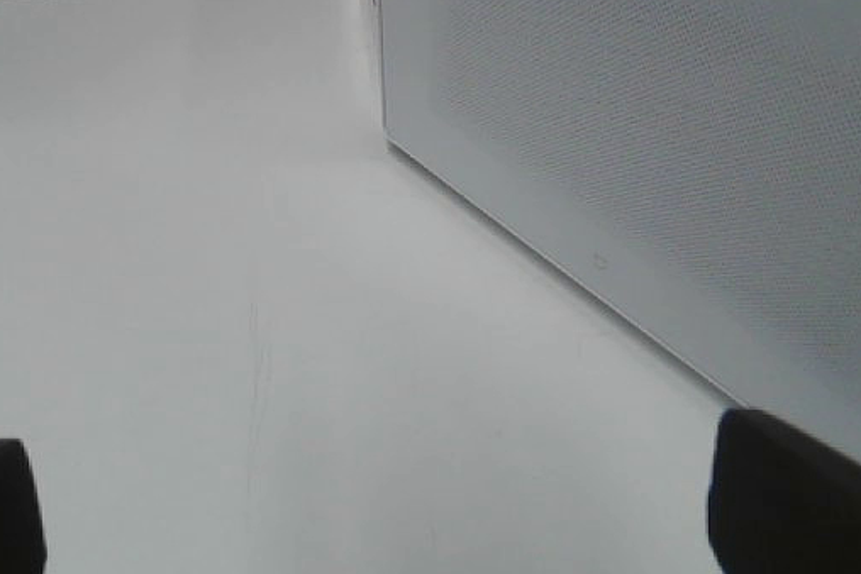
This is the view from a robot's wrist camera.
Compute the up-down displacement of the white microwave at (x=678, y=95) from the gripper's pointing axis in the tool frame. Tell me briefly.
Go 2.1 centimetres up.

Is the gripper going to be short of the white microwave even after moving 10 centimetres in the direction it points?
yep

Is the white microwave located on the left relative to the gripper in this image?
nope

